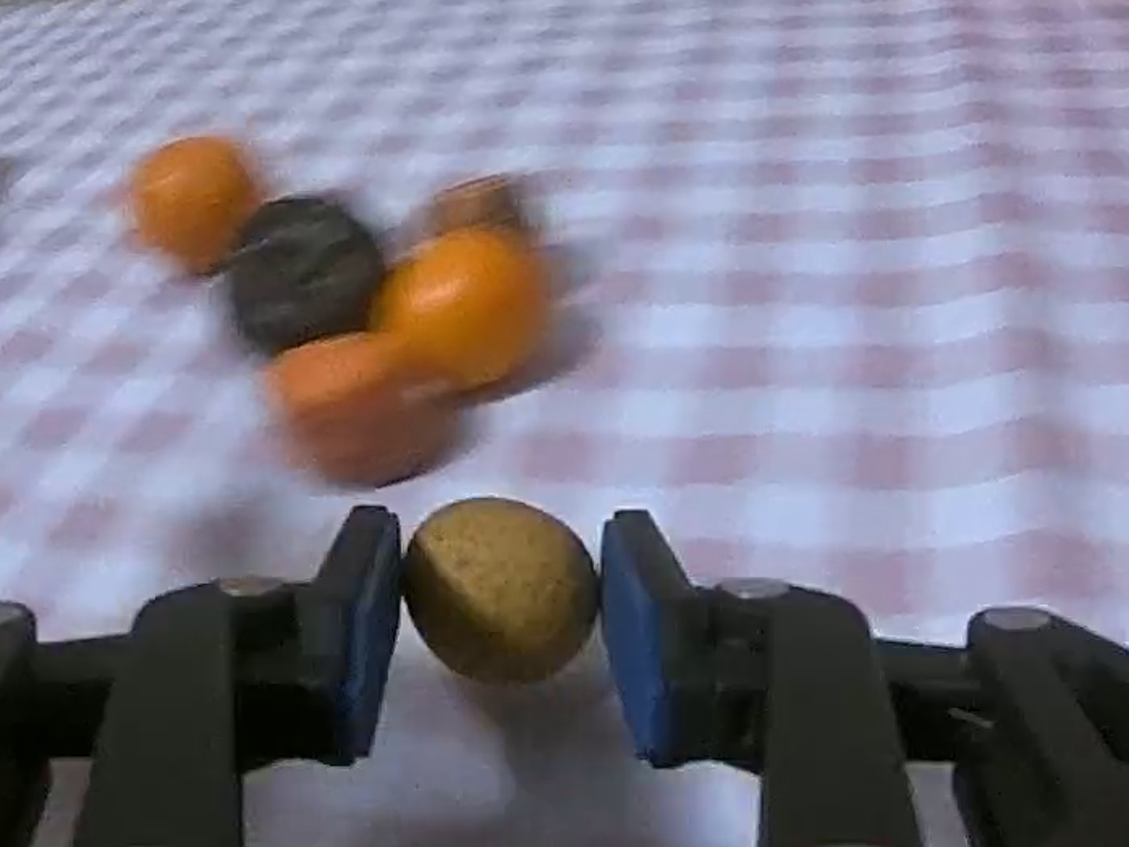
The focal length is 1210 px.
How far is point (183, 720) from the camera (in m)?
0.074
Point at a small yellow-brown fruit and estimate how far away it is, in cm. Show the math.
Pixel: (503, 590)
Opposite edges: (500, 498), (500, 686)
Size in pixels = 686 − 498 = 188 px
Real size ≈ 2.2 cm
Depth = focal length × real size / size in pixels = 1210 × 2.2 / 188 = 14.2 cm
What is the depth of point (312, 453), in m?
0.217
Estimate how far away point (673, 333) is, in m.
0.252
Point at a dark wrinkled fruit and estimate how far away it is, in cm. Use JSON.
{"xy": [298, 272], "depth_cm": 25.7}
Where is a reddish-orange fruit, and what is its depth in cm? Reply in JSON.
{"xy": [355, 409], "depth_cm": 21.3}
